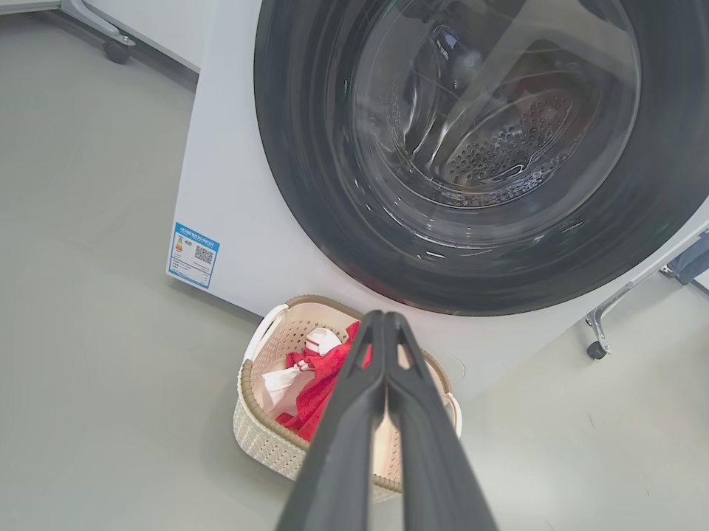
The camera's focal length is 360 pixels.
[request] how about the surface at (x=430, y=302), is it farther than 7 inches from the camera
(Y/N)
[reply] Y
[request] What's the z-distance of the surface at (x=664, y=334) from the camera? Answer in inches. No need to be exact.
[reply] ~59 inches
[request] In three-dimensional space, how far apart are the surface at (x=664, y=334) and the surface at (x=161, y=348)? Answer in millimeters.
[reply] ~1892 millimeters
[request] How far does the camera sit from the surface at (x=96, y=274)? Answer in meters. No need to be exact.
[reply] ~0.53 meters
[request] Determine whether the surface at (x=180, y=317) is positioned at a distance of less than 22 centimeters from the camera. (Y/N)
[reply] N
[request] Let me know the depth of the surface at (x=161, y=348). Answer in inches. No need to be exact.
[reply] ~19 inches
